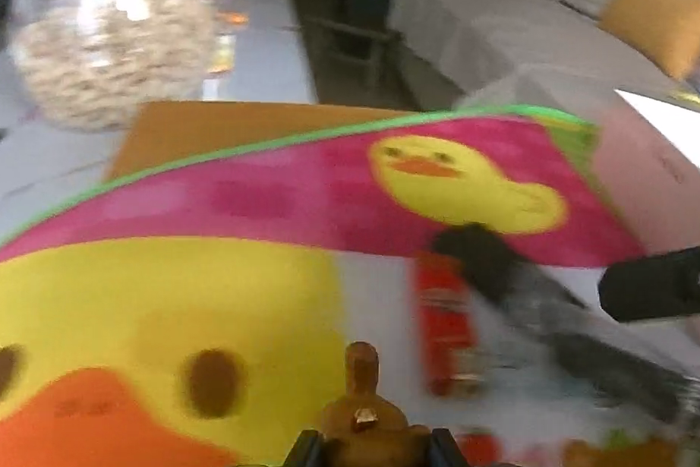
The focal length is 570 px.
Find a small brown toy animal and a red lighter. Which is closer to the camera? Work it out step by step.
Small brown toy animal: pixel (370, 451), depth ≈ 13.1 cm
Red lighter: pixel (444, 322), depth ≈ 24.4 cm
Depths: 13.1 < 24.4
Closer to the camera: small brown toy animal
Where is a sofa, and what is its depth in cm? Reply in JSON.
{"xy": [509, 30], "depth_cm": 119.6}
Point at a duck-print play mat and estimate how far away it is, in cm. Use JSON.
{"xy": [143, 367], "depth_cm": 19.4}
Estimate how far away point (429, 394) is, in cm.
21.2
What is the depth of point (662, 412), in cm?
22.0
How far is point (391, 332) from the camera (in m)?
0.23
